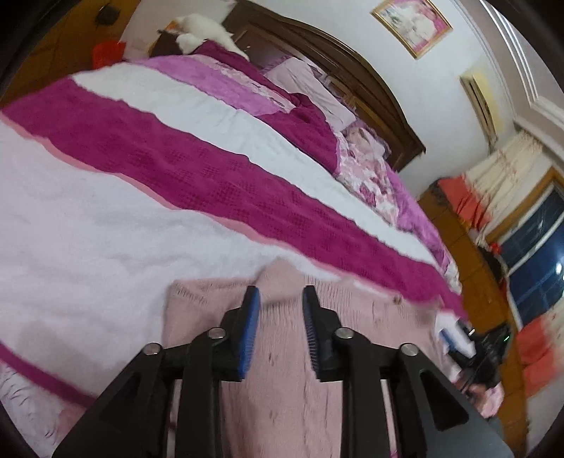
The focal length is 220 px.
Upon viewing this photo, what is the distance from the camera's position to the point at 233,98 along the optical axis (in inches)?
22.68

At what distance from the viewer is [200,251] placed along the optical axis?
0.189 meters

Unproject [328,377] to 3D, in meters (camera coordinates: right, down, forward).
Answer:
(0.017, 0.051, 0.065)

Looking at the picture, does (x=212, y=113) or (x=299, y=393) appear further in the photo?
(x=212, y=113)

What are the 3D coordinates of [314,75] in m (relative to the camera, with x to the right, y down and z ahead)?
(0.238, -1.175, 1.252)

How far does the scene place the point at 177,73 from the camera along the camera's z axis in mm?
473

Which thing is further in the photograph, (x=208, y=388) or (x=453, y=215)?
(x=453, y=215)

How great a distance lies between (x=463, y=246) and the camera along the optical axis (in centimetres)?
146.3

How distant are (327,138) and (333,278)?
0.612 m

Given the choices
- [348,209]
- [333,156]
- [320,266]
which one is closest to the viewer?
[320,266]

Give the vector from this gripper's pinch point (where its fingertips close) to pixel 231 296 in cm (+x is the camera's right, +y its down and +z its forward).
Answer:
(-4.2, 1.4, 4.0)

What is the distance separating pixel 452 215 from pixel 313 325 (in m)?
2.333

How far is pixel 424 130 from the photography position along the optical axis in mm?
1578

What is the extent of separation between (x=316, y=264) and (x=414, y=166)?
219.9 cm

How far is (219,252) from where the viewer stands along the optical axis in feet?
0.662

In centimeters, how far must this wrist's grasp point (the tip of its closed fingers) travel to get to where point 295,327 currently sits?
8.0

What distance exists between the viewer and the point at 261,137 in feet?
1.514

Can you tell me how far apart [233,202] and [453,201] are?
2.423 metres

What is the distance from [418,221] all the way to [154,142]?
793 millimetres

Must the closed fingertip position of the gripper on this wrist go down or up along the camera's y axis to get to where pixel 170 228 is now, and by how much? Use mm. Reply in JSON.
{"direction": "up", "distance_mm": 42}

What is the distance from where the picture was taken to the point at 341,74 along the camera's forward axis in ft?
4.240

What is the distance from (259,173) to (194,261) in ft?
0.739

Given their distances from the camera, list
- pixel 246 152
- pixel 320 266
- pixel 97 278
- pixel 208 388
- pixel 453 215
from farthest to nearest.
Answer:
1. pixel 453 215
2. pixel 246 152
3. pixel 320 266
4. pixel 97 278
5. pixel 208 388

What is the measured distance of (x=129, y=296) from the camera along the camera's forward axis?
0.125m

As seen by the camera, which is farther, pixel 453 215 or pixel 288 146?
pixel 453 215

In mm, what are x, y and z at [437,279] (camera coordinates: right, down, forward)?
(490, 137, 545)

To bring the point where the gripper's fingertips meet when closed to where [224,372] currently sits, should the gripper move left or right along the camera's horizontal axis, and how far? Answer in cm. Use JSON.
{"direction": "left", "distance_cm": 2.0}
